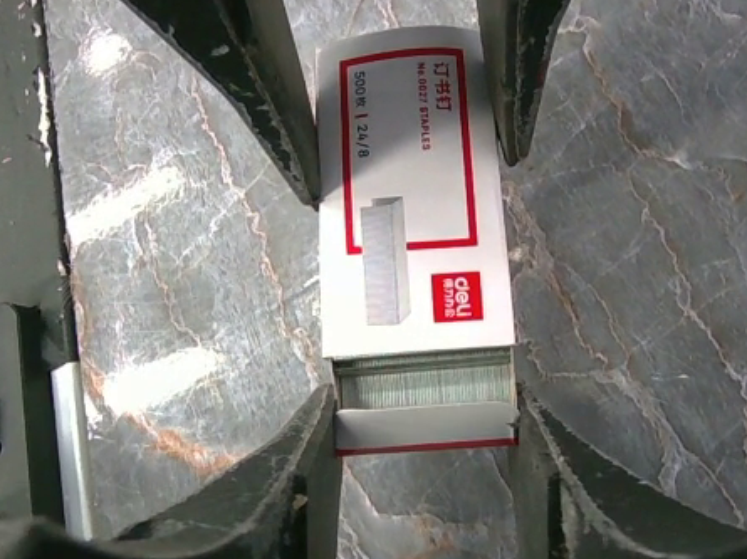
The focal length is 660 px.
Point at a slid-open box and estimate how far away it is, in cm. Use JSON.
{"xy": [415, 276], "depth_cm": 13.2}
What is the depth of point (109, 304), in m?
0.22
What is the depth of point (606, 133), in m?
0.17
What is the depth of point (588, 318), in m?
0.16
